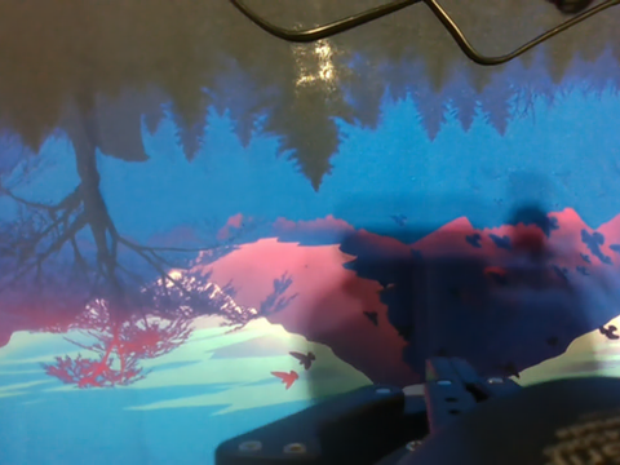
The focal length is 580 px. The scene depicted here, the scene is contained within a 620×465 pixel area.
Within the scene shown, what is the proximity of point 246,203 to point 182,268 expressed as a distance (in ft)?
0.22

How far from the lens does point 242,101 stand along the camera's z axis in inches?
16.09

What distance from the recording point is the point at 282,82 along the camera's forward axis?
405 mm

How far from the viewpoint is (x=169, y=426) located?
45.2 cm

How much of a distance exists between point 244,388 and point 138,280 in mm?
111

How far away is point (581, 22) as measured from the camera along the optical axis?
38.8 centimetres

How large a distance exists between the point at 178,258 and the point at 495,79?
0.26 meters

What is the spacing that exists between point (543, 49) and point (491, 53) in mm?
35

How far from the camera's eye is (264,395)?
444 millimetres

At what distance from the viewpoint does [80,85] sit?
0.41 meters

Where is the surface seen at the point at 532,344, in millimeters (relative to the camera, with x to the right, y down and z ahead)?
(167, 84, 427)

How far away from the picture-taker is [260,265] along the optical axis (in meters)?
0.43

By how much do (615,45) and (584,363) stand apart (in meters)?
0.23

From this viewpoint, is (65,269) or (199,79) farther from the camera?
(65,269)

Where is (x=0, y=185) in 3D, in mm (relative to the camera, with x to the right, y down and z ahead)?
(-215, -33, 426)

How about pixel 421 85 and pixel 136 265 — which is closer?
pixel 421 85

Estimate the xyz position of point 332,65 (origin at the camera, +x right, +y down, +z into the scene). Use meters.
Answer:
(0.016, -0.115, 0.402)

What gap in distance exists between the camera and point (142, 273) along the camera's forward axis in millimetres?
433

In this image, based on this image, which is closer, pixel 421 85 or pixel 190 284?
pixel 421 85

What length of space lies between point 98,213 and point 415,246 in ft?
0.74

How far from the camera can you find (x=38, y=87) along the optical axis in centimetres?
41.3
